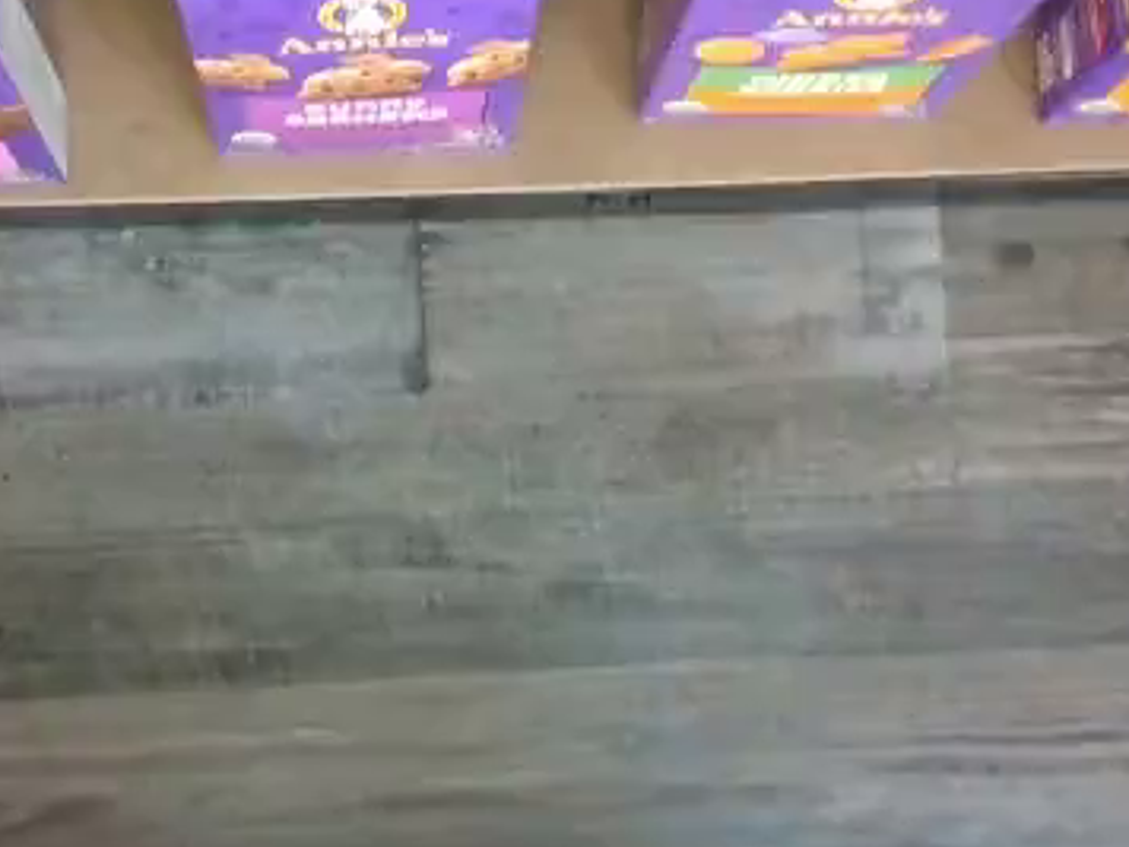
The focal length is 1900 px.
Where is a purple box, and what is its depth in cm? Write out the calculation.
Position in the image: (359, 4)
Edge pixels: (182, 10), (541, 0)
Span in pixels = sqrt((541 - 182)**2 + (10 - 0)**2) = 359 px
Real span ~ 13.7 cm
Distance = focal length * real span / span in pixels = 1900 * 13.7 / 359 = 72.5 cm
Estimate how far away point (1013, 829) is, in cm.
94.2
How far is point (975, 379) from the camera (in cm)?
96.6
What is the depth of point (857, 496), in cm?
95.9
